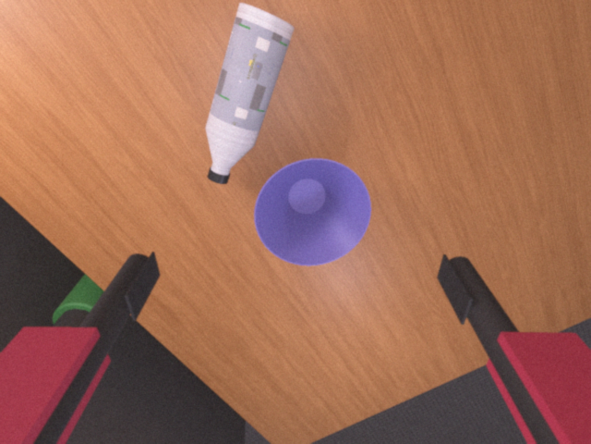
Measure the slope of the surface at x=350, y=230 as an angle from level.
55 deg

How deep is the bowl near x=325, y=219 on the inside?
7 centimeters

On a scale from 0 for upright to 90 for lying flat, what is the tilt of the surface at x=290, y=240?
35 deg

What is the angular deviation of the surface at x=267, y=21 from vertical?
86 deg

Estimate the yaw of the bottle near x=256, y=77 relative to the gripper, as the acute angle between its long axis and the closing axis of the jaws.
69 deg

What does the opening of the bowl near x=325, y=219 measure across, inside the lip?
16 centimeters

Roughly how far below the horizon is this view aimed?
64 deg

